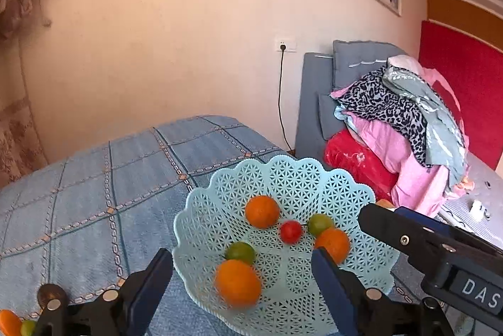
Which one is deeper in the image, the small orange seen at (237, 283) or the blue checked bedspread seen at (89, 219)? blue checked bedspread
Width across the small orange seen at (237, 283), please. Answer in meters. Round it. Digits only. 0.03
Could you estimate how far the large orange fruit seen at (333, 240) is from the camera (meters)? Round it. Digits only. 0.20
